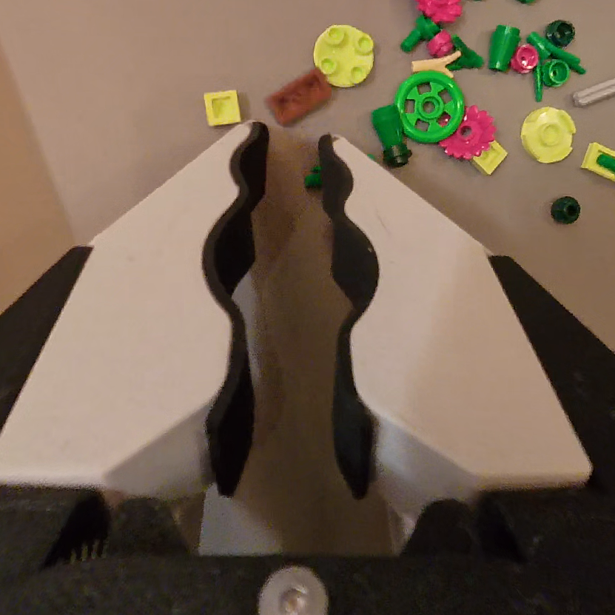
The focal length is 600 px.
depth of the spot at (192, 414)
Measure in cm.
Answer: Its depth is about 7.3 centimeters.
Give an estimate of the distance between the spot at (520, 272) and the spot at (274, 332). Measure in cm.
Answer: Just about 7.9 centimeters.
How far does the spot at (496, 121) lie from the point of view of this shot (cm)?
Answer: Around 16.0 centimeters.
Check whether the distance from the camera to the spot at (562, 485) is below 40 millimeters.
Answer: no
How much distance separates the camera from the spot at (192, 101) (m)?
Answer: Its depth is about 0.142 meters.
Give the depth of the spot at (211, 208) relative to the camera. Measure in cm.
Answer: Roughly 10.4 centimeters from the viewpoint.
